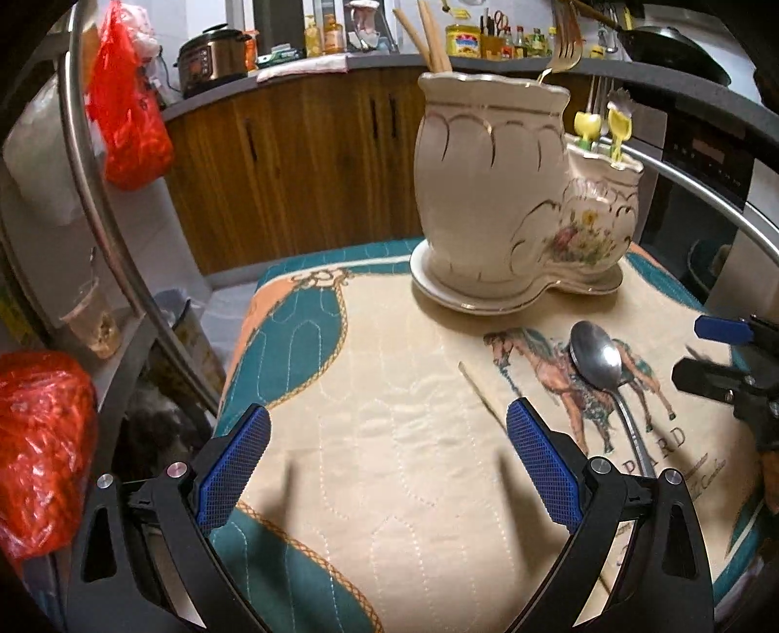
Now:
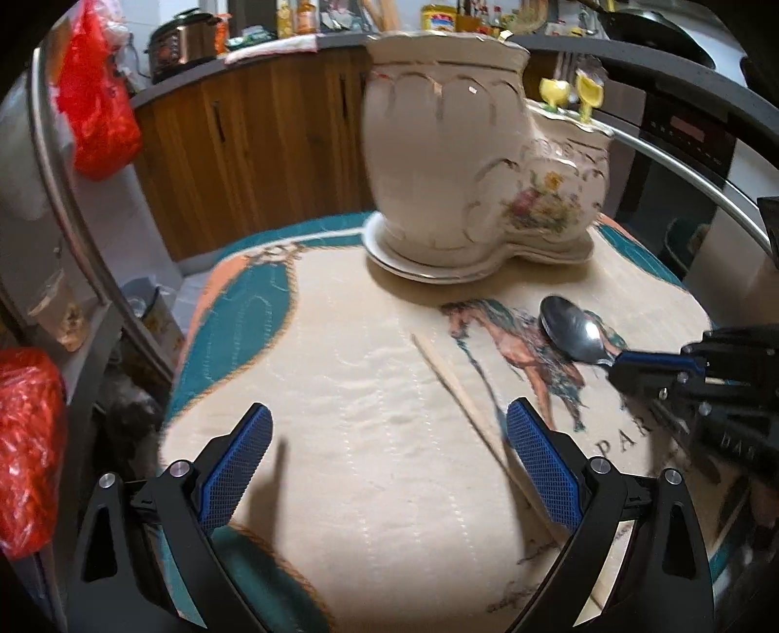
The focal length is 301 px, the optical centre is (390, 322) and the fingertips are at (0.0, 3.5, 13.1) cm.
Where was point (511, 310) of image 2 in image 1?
[549, 339]
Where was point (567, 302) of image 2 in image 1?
[600, 331]
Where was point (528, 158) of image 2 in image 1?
[568, 197]
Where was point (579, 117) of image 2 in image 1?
[610, 152]
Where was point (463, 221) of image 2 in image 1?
[509, 257]
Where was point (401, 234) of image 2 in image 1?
[448, 266]
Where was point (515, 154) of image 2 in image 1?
[557, 194]
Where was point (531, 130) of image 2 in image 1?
[570, 170]
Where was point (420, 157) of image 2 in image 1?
[473, 196]
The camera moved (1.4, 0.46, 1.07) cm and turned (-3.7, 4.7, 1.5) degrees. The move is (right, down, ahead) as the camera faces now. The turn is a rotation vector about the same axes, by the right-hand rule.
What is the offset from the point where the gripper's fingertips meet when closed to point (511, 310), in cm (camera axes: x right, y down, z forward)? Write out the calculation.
In image 1: (549, 339)
Lens distortion: too large to triangulate
Depth: about 17.7 cm
Right of the camera: about 7.6 cm
Down from the camera: about -0.7 cm
Offset = (right, down, depth) - fingertips = (7.6, -0.7, 17.7) - (0.0, 3.5, 13.1) = (7.6, -4.2, 4.6) cm
Between the fingers? no
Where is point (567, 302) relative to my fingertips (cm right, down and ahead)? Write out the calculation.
In image 1: (600, 331)
Lens distortion: too large to triangulate
Depth: about 16.7 cm
Right of the camera: about 11.3 cm
Down from the camera: about -1.3 cm
Offset = (right, down, depth) - fingertips = (11.3, -1.3, 16.7) - (0.0, 3.5, 13.1) = (11.3, -4.8, 3.6) cm
Between the fingers? no
